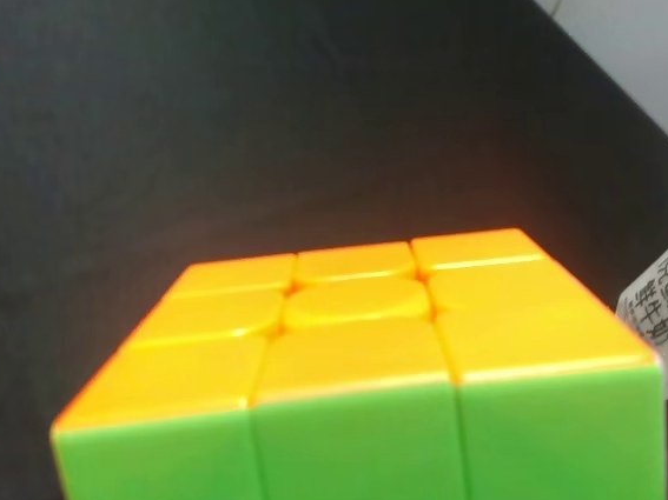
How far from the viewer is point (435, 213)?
39.6 centimetres

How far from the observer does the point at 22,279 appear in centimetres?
33.8

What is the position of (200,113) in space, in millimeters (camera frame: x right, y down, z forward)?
(-75, -77, 405)

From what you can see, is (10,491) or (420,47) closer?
(10,491)

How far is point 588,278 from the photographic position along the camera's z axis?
39.2 centimetres

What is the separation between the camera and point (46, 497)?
29.2cm

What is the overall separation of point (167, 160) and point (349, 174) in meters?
0.098

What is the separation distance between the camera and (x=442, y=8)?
1.596 feet

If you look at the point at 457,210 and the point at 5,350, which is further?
the point at 457,210

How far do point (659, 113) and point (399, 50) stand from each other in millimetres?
168

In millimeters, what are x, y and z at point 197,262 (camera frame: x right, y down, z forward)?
(-68, 6, 356)

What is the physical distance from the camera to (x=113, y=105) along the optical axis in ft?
1.305

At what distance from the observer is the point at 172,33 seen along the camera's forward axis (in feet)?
1.417

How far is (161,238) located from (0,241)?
0.241 ft

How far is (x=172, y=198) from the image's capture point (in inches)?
14.71

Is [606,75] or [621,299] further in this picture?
[606,75]

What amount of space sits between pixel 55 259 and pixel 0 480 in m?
0.103
